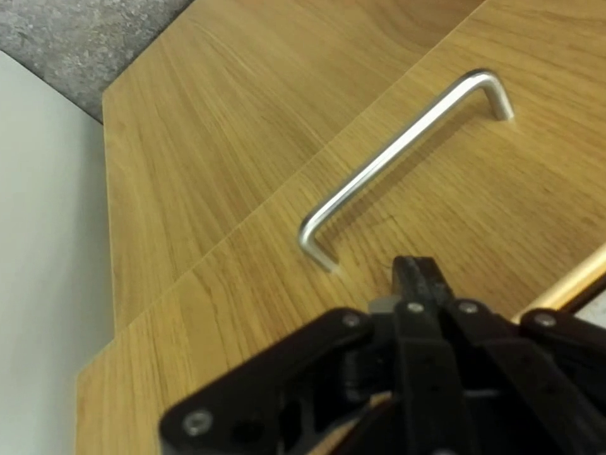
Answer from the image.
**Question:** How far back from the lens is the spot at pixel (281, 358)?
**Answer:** 0.104 m

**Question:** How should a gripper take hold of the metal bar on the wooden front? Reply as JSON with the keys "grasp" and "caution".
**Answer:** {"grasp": "close the fingers around the middle of the bar, one on each side", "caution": "avoid scraping the wooden surface behind it"}

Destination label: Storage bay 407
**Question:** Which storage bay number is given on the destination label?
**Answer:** Bay 407

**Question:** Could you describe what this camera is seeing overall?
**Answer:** The view is tilted and shows wood-grain furniture fronts, one of them fitted with a shiny metal bar handle. A black gripper reaches in from the bottom edge. A pale, smooth surface fills the left side, with a patch of mottled grey at the top left.

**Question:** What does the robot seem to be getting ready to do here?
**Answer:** Grasp the handle, probably to open or close it

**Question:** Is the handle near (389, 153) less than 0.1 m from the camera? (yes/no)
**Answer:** no

